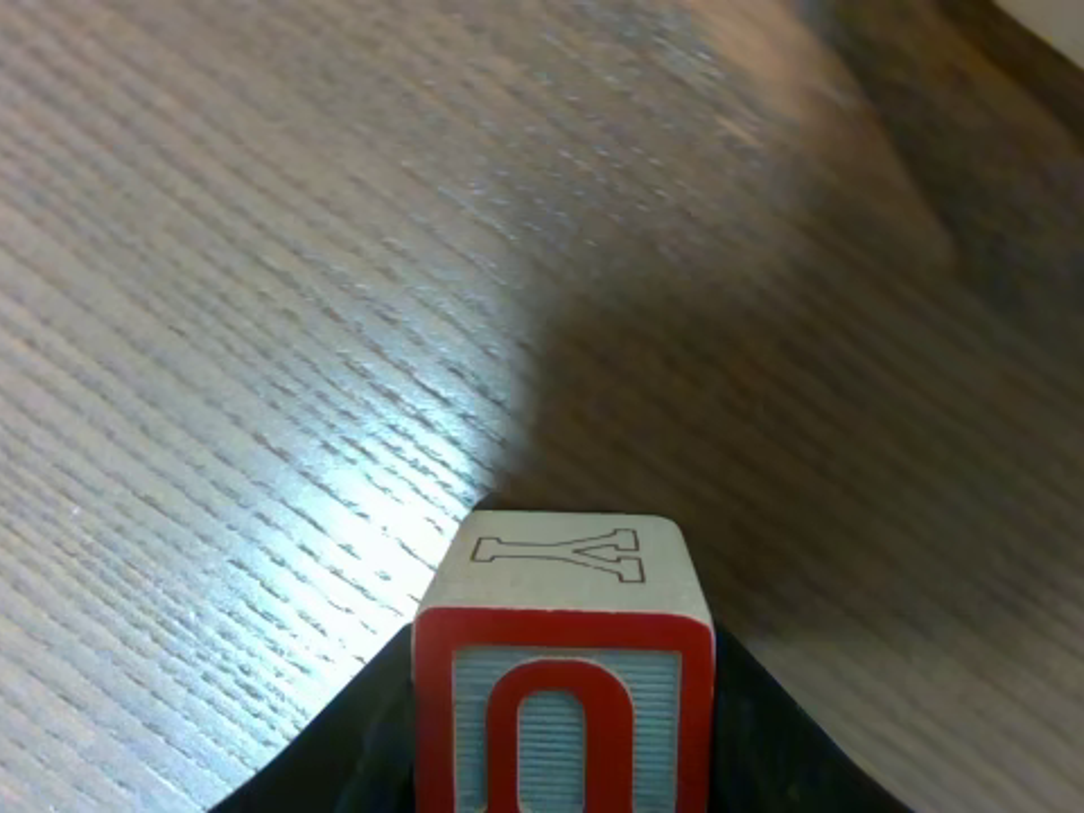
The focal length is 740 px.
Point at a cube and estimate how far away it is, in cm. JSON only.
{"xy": [563, 622], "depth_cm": 7.2}
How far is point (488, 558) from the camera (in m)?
0.08
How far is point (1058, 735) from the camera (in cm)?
10.0
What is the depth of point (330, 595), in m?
0.11
